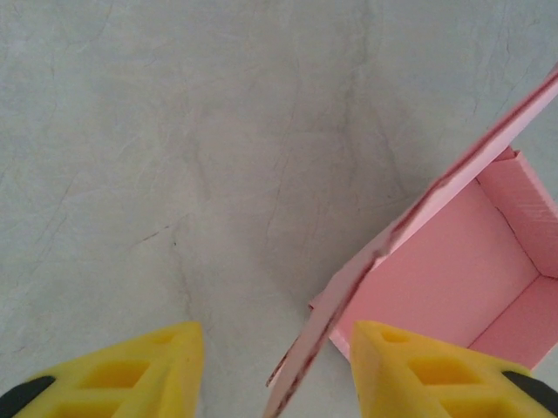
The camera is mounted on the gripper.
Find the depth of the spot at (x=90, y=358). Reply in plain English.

The camera is 0.070 m from the spot at (x=90, y=358).

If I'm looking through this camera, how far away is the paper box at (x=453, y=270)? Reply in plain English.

Roughly 0.234 m from the viewpoint.

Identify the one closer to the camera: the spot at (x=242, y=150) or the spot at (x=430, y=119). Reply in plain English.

The spot at (x=242, y=150) is nearer.

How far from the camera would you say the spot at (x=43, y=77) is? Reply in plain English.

Close to 0.221 m.

